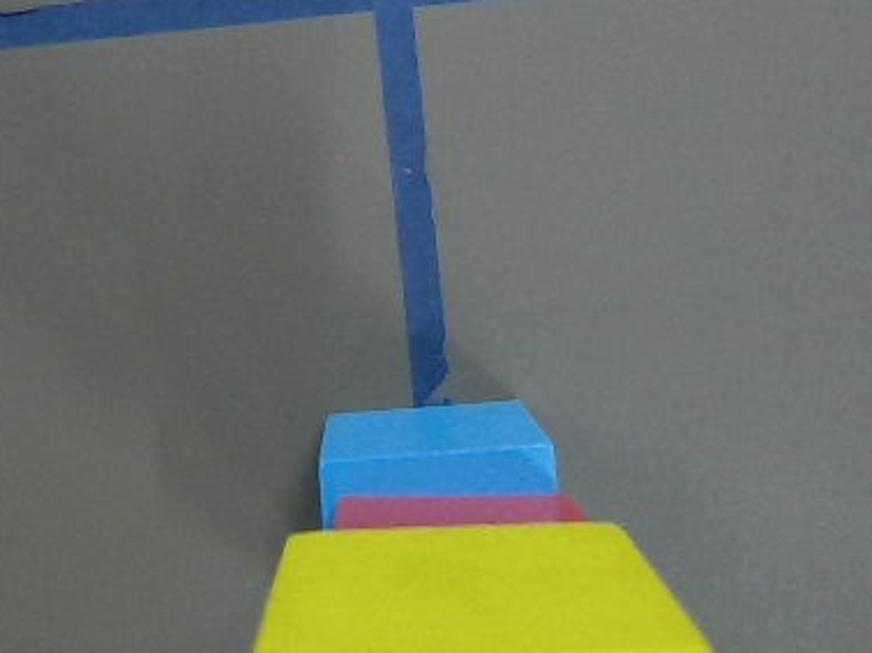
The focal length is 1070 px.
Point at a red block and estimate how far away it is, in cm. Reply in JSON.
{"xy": [361, 511], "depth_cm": 21.8}
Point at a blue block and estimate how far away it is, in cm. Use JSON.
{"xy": [469, 446], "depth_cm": 22.9}
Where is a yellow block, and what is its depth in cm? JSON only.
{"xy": [464, 631], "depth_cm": 13.4}
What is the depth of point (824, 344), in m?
0.28
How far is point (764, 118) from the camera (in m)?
0.28
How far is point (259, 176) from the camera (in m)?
0.27
